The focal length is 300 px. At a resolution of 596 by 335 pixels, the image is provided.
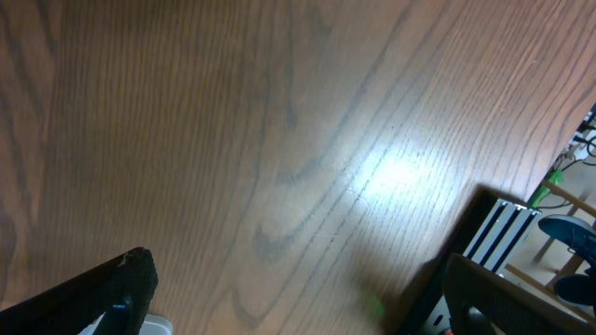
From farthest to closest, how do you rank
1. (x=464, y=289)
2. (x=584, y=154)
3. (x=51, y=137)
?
(x=584, y=154), (x=51, y=137), (x=464, y=289)

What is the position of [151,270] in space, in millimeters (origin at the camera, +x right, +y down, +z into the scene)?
(-46, 33, 96)

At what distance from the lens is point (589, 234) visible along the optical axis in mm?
1091

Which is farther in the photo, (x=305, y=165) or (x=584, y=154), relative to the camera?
(x=584, y=154)

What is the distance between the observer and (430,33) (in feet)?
0.803

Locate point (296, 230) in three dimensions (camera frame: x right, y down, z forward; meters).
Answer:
(0.001, 0.062, 0.295)

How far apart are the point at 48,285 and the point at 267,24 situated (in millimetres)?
307

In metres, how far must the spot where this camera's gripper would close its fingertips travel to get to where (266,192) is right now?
0.182

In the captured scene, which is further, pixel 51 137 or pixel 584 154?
pixel 584 154

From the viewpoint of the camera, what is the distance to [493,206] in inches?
11.53

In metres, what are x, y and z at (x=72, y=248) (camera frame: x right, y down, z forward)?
(-0.201, 0.074, 0.269)

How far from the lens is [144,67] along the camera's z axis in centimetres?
22.4

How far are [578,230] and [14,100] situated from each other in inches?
62.37

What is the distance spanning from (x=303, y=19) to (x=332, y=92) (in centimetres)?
6.1

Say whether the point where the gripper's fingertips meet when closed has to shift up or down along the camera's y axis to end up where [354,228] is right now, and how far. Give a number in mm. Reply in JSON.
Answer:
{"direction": "down", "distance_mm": 28}

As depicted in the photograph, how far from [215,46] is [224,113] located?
5.1 centimetres

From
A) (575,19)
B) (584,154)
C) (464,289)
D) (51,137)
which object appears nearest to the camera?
(464,289)

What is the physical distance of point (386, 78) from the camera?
25.3cm

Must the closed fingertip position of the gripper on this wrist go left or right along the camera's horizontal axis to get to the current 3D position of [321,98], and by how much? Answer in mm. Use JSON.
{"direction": "right", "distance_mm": 22}

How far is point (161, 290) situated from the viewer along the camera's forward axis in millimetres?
299

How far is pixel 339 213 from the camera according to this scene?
0.294m

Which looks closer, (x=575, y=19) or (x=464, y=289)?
(x=464, y=289)

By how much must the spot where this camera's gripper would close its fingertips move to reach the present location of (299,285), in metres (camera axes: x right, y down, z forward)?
(0.005, 0.091, 0.225)

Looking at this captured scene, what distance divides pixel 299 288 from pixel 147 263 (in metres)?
0.255

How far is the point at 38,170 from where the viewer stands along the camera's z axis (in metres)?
0.241

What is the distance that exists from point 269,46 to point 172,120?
3.78 inches

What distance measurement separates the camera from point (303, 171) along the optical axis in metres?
0.273
